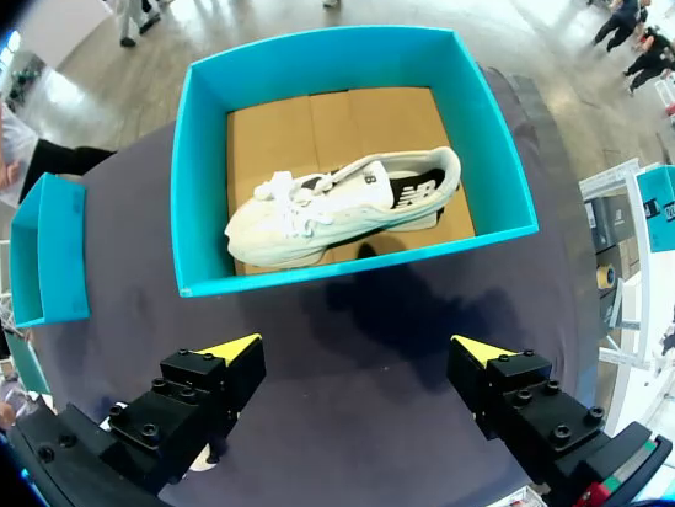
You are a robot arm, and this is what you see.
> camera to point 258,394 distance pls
Roughly 13.5 in
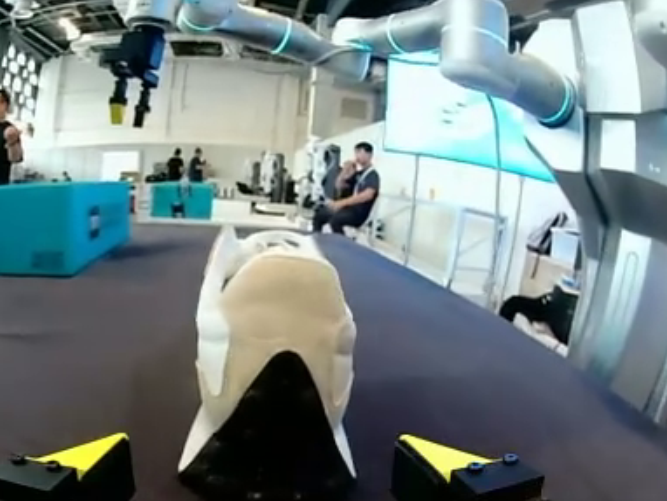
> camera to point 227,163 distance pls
Roughly 262.0 in
